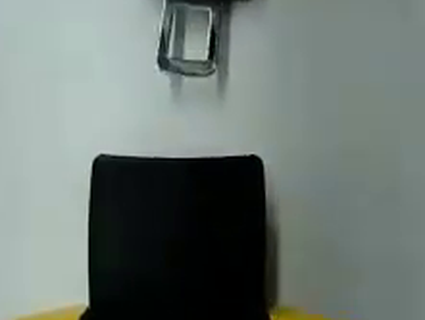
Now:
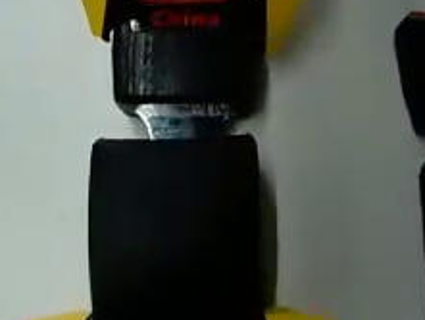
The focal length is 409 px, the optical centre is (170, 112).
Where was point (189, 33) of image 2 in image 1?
moved
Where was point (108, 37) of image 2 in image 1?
moved
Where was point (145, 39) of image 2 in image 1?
moved
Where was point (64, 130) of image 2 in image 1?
out of view
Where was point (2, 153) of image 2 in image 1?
out of view
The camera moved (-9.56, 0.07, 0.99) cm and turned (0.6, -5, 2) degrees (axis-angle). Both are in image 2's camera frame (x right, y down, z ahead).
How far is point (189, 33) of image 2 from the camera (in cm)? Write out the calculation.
In image 1: it moved, so can't triangulate
Depth ≈ 13.0 cm
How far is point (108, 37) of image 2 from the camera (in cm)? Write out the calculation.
In image 1: it moved, so can't triangulate
Depth ≈ 13.9 cm
